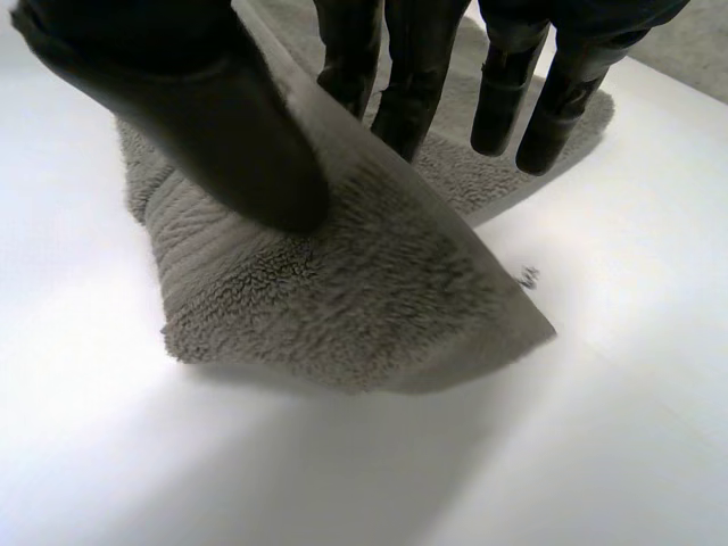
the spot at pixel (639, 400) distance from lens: 27.0cm.
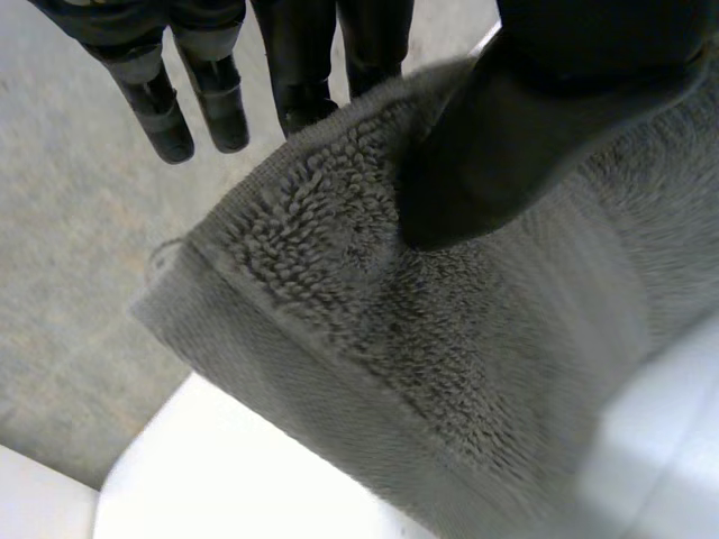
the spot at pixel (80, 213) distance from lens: 52.7cm.
